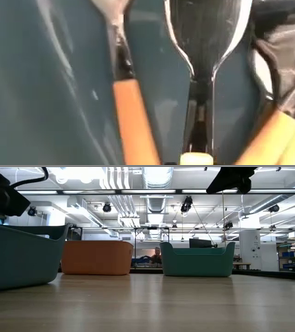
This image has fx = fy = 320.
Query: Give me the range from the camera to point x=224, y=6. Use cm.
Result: roughly 11.1 cm
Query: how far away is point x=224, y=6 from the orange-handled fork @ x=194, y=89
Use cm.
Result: roughly 3.0 cm
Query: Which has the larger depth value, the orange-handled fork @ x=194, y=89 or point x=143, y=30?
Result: point x=143, y=30
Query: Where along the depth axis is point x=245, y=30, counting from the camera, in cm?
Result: roughly 12.0 cm
